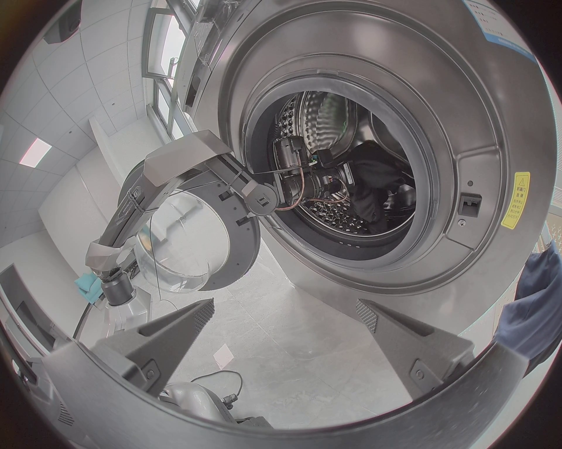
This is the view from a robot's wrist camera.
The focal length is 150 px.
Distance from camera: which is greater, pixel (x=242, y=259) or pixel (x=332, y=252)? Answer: pixel (x=242, y=259)
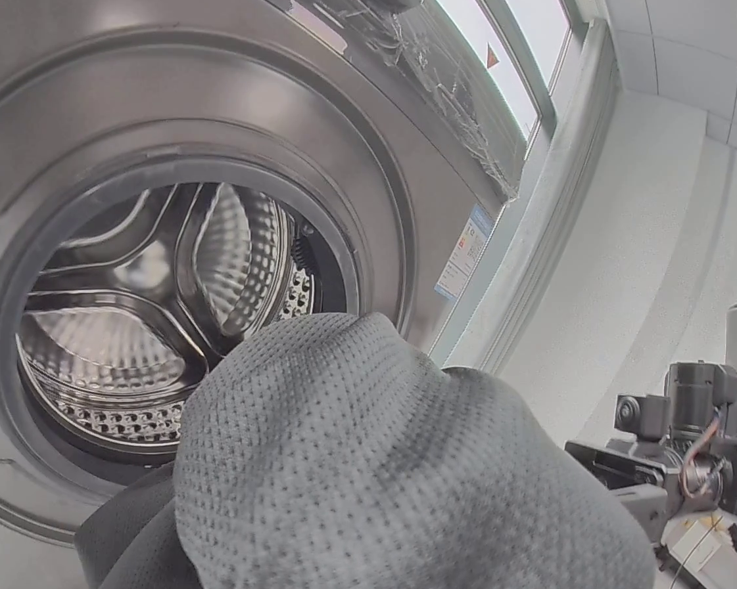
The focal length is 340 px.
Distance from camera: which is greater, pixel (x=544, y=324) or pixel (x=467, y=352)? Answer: pixel (x=544, y=324)
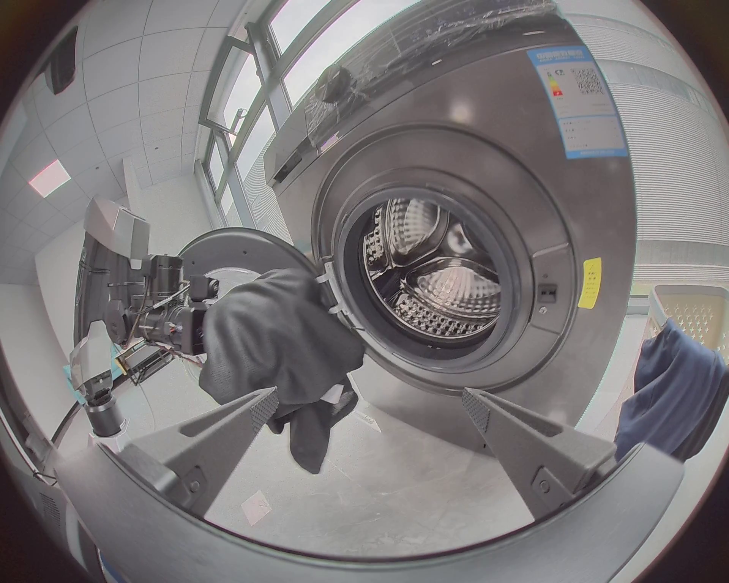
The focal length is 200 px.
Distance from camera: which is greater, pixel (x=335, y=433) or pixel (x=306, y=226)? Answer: pixel (x=335, y=433)
